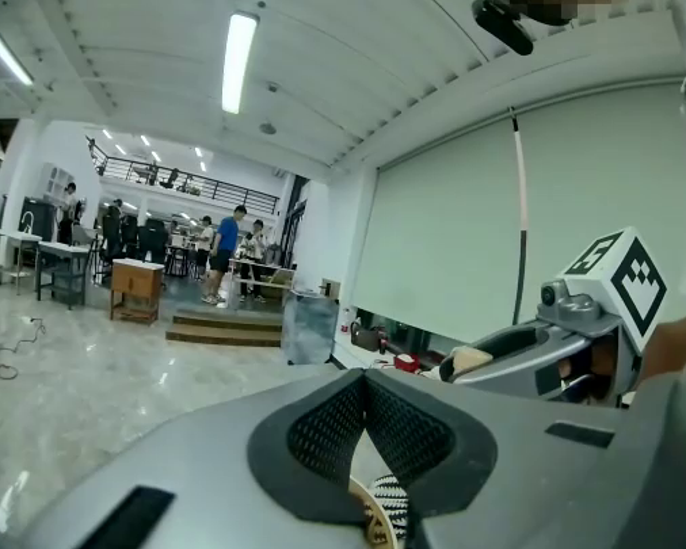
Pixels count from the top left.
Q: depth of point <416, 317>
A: about 168.4 centimeters
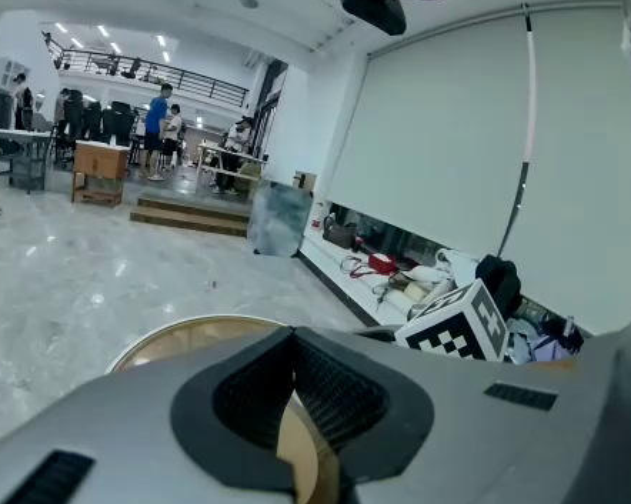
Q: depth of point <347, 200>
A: about 214.1 centimeters
